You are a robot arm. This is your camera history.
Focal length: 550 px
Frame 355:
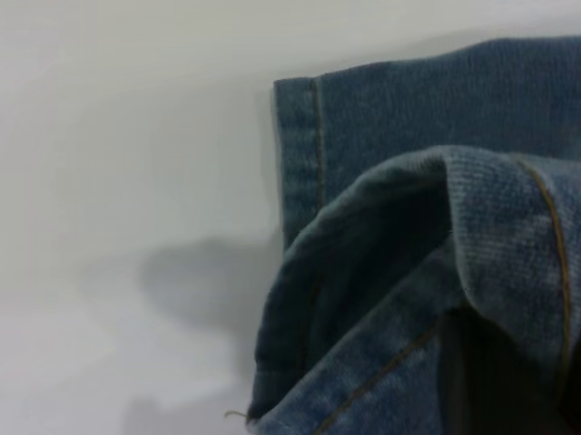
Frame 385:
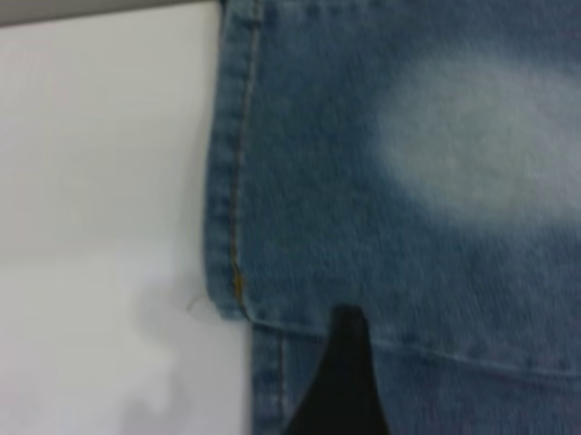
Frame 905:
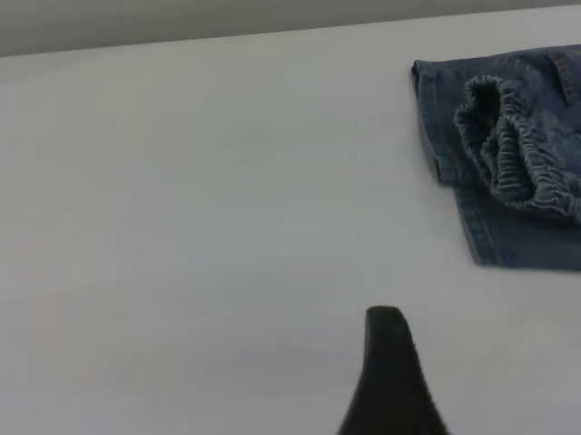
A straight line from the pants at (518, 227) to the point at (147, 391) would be 36.1 centimeters long.
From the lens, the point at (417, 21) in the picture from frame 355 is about 26.2 centimeters away.
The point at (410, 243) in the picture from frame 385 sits 26.5 centimeters from the camera.
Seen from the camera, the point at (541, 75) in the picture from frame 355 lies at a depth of 25.4 centimeters.
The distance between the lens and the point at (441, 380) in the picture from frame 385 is 25.2 centimeters.
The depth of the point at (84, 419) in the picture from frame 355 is 21.4 centimeters.
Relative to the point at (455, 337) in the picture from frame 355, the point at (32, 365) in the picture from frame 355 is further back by 10.4 centimeters.
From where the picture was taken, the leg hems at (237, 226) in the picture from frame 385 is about 26.6 centimeters away.
